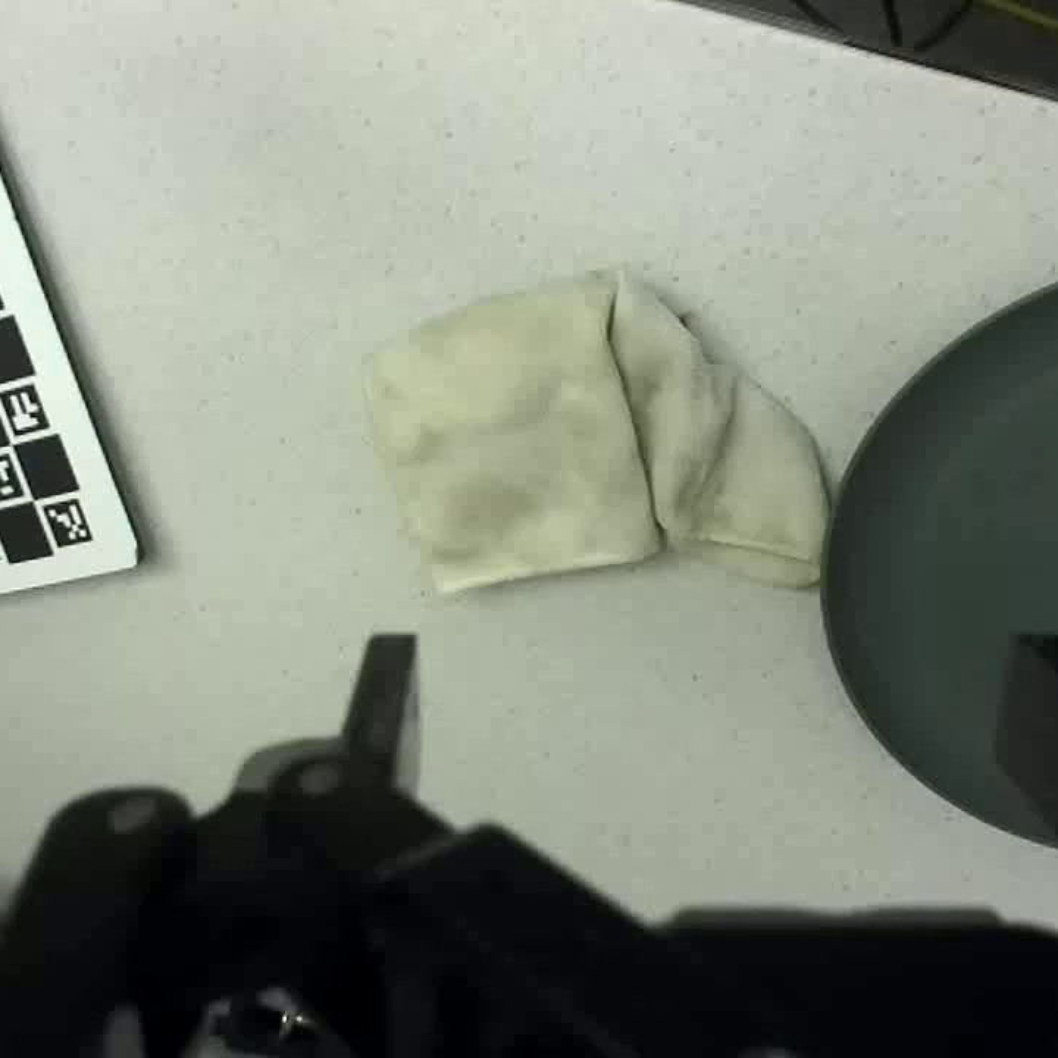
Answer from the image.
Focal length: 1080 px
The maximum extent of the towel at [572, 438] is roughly 18.6 cm.
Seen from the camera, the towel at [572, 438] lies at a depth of 45.4 cm.
